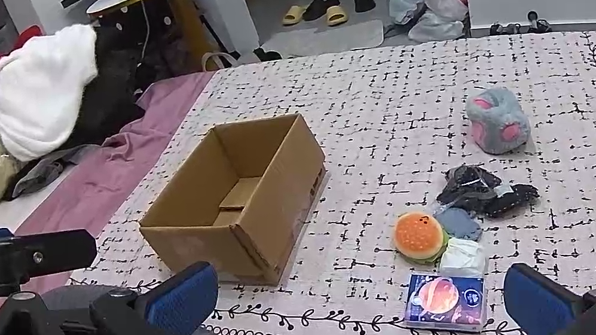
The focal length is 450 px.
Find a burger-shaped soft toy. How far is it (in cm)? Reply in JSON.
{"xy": [421, 237], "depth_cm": 43.8}
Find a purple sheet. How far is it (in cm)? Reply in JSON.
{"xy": [88, 197], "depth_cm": 74.0}
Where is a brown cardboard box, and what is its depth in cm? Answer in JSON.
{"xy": [241, 234], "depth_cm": 41.6}
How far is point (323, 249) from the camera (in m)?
0.490
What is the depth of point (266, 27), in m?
2.487
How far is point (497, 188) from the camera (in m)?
0.486
